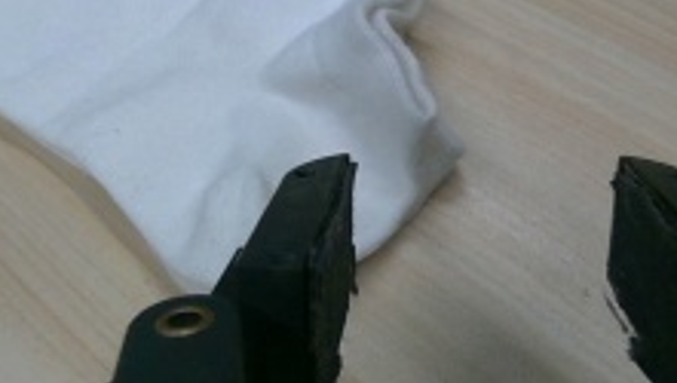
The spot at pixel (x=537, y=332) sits 0.129 metres from the camera.
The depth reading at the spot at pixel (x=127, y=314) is 0.147 metres.
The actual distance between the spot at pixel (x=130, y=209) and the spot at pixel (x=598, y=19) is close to 0.123 metres.
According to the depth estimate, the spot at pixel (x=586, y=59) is 0.159 metres from the camera.
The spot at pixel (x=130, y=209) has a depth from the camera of 0.153 metres.
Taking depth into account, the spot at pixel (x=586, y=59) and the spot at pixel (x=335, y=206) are 0.106 metres apart.
